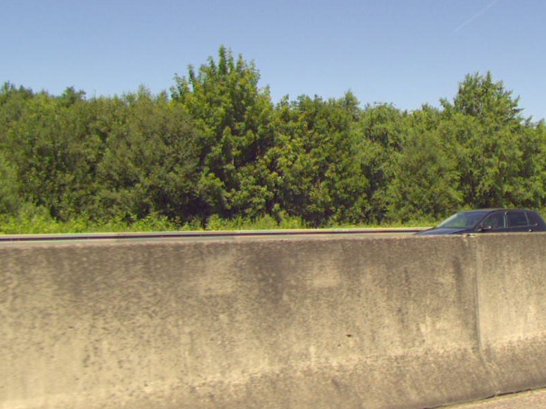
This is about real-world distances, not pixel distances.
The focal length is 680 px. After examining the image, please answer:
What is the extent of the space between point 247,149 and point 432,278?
37.7m

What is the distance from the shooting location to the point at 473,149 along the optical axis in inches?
2152

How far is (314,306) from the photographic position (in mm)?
4516

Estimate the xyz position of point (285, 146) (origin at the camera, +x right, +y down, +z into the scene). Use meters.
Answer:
(0.82, -3.45, 41.57)

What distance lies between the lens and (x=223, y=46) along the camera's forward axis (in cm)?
4197

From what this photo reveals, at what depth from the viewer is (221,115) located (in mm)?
40817

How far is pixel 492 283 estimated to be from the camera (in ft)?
17.1

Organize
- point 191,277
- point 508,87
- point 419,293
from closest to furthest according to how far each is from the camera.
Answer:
point 191,277 → point 419,293 → point 508,87

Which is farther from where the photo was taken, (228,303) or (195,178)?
(195,178)

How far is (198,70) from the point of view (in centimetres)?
4329

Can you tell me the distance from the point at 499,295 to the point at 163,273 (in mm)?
2739

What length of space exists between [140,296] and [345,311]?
139cm

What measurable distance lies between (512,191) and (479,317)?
53807 mm

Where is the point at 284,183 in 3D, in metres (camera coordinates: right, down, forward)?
(0.73, -1.23, 40.80)

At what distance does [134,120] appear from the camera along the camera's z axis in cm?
4296

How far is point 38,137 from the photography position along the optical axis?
37.2 meters

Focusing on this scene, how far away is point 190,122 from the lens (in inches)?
1591

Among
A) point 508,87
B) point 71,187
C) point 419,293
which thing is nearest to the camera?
point 419,293

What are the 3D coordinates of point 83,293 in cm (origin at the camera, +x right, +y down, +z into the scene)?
(-103, 47, 381)

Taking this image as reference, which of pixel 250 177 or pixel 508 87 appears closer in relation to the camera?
pixel 250 177

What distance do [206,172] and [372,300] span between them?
121 ft

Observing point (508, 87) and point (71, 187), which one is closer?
point (71, 187)

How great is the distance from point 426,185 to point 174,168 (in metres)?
19.1
